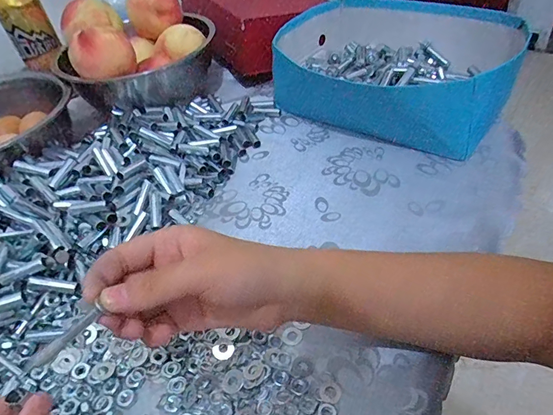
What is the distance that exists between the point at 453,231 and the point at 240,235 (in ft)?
0.705

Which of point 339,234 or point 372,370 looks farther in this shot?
point 339,234

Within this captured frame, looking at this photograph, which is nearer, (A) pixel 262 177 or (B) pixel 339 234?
(B) pixel 339 234

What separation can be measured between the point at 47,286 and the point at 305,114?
0.373m

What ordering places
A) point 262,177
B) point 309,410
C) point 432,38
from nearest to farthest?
point 309,410 → point 262,177 → point 432,38

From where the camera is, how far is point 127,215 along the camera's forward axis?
1.430ft

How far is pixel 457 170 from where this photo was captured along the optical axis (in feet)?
1.490

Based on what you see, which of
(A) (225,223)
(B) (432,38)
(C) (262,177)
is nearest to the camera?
(A) (225,223)

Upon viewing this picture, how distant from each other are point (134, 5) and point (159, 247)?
0.493 m

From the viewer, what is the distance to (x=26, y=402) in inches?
9.08

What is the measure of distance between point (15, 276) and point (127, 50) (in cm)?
32.1

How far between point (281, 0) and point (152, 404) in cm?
66.7

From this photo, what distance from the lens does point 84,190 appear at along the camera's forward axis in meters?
0.450

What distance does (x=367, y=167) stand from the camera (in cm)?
47.8

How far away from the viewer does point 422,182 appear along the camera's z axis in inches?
17.50

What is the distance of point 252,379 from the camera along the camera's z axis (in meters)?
0.302

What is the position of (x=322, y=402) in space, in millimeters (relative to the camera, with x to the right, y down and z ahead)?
(34, 141, 286)

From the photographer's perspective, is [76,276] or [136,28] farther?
[136,28]

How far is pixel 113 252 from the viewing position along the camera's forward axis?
0.240 m

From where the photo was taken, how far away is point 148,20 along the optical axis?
0.618 metres

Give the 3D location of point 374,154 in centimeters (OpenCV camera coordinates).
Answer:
(12.0, -6.4, 49.5)

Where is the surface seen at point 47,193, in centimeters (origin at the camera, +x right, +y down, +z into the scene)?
(-24.1, -1.4, 43.8)

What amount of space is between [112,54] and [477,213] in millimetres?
474
